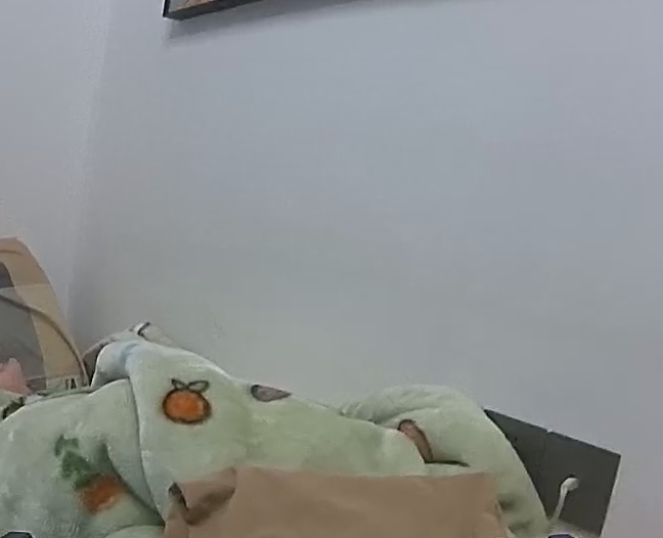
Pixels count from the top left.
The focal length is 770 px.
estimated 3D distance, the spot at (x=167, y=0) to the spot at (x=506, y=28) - 72 cm
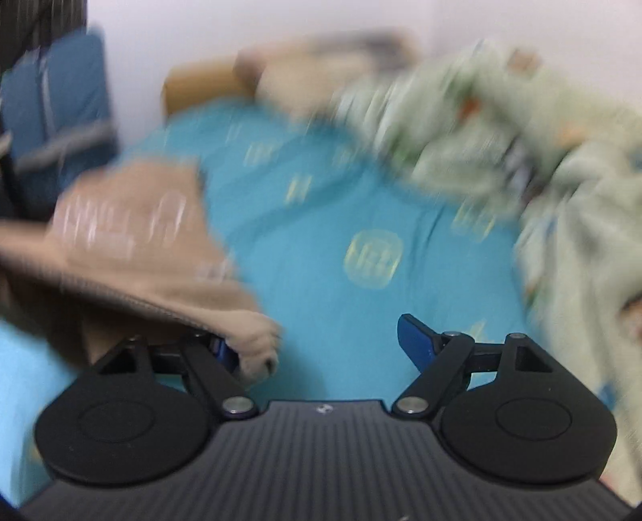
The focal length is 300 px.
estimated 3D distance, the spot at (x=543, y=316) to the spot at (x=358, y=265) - 22 cm
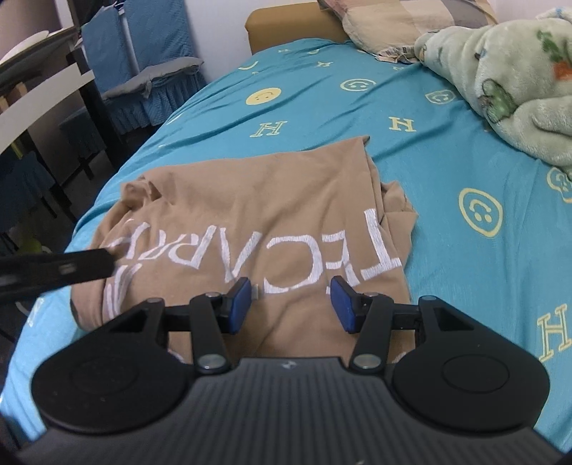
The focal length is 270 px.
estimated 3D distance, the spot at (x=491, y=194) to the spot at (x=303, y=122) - 28 cm
